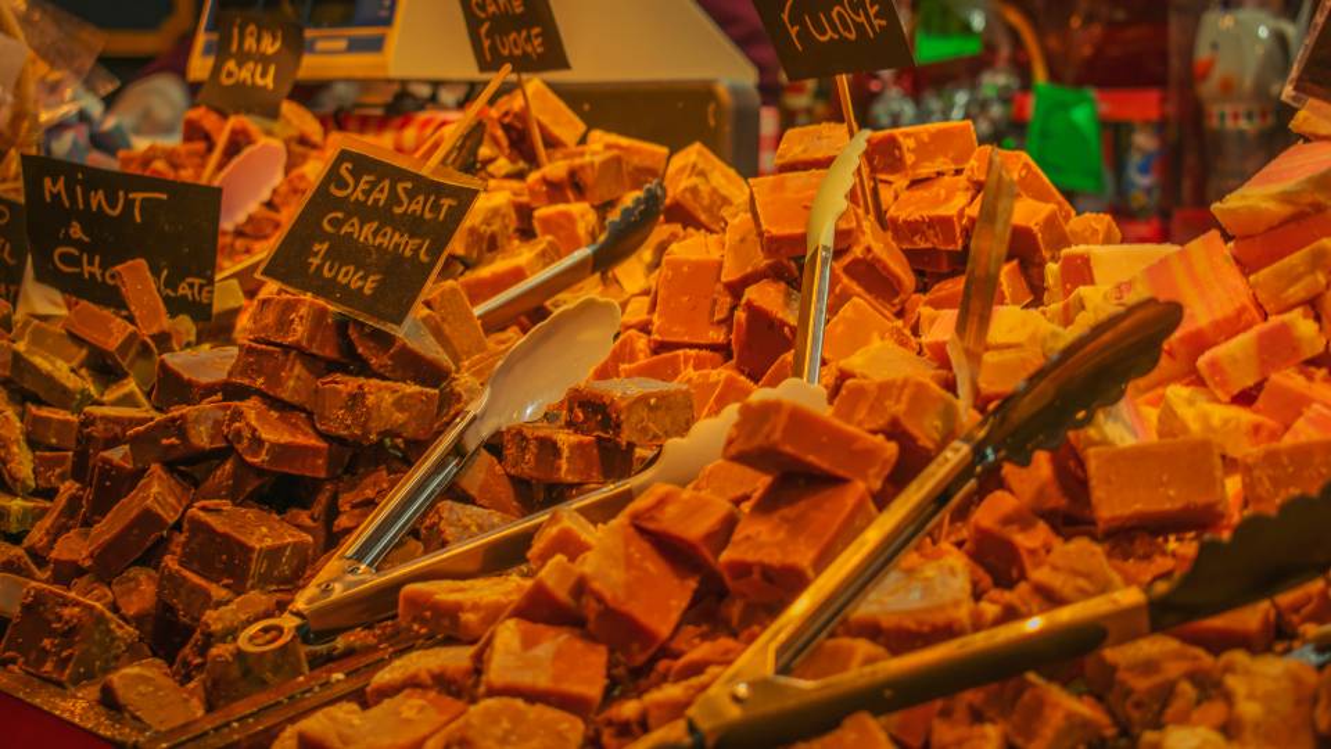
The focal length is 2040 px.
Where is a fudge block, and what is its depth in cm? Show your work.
Pixel: (807, 444)
Opposite edges: (731, 429), (894, 463)
Apparent span = sqrt((894 - 731)^2 + (463 - 429)^2) = 167 px
Actual span ≈ 4.6 cm
Distance = focal length * actual span / apparent span = 2040 * 4.6 / 167 = 56.2 cm
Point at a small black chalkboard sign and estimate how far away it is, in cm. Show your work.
Pixel: (370, 235)
Opposite edges: (290, 287), (465, 176)
Apparent span = sqrt((465 - 290)^2 + (287 - 176)^2) = 207 px
Actual span ≈ 7.3 cm
Distance = focal length * actual span / apparent span = 2040 * 7.3 / 207 = 71.9 cm
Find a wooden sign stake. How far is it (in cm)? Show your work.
Pixel: (863, 171)
Opposite edges: (840, 74), (879, 228)
Apparent span = sqrt((879 - 840)^2 + (228 - 74)^2) = 159 px
Actual span ≈ 6.0 cm
Distance = focal length * actual span / apparent span = 2040 * 6.0 / 159 = 77.0 cm
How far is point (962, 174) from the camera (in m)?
0.771
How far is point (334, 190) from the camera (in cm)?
72.7
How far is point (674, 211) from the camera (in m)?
0.907
